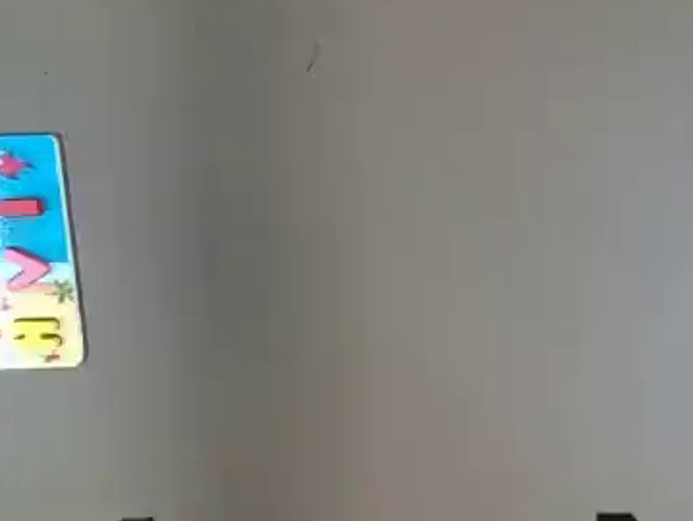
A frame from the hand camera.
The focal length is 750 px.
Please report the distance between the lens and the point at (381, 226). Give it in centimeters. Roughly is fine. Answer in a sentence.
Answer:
The point at (381, 226) appears at a camera distance of 56cm.
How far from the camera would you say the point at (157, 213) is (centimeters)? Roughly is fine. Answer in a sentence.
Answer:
The estimated depth of the point at (157, 213) from the camera is 58cm.
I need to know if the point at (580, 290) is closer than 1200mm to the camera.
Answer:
Yes
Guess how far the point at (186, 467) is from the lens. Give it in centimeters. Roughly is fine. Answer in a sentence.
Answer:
The camera sees the point at (186, 467) at a depth of 61cm.
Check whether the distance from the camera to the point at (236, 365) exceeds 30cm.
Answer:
Yes
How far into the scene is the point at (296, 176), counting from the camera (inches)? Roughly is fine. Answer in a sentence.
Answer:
The distance between the lens and the point at (296, 176) is 22in.
